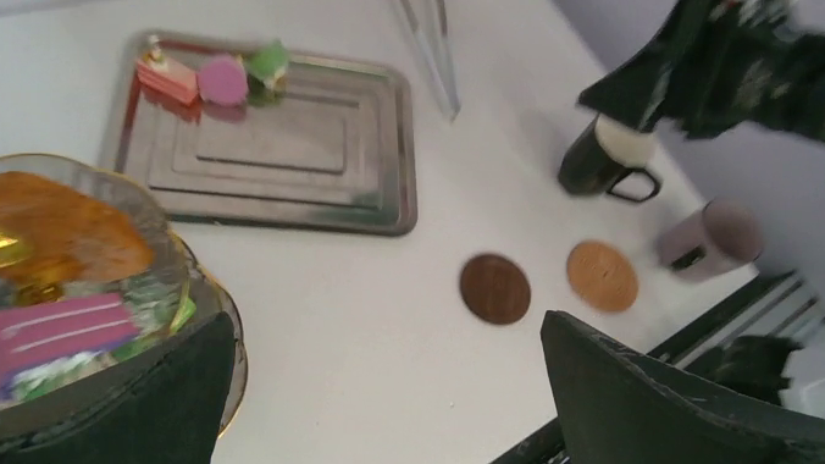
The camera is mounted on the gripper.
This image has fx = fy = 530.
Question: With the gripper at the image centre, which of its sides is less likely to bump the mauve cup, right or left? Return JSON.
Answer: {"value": "left"}

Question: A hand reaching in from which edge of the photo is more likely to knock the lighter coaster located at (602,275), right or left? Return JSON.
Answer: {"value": "right"}

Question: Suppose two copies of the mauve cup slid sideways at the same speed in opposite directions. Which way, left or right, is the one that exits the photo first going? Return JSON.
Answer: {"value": "right"}

